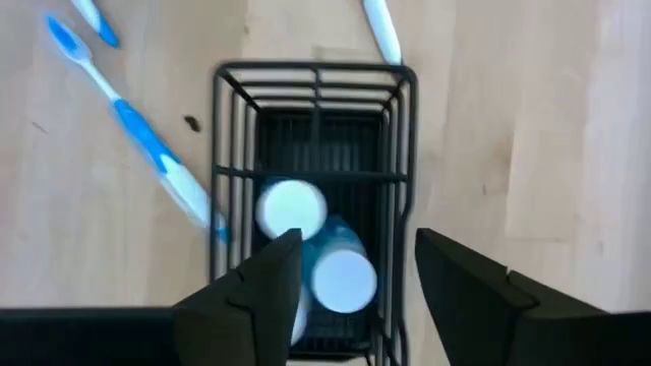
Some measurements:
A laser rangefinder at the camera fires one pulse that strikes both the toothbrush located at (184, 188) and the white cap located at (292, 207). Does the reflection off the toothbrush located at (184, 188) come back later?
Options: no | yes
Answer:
yes
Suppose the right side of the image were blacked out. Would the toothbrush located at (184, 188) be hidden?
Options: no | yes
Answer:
no
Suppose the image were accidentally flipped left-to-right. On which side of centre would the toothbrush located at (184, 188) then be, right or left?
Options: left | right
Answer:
right
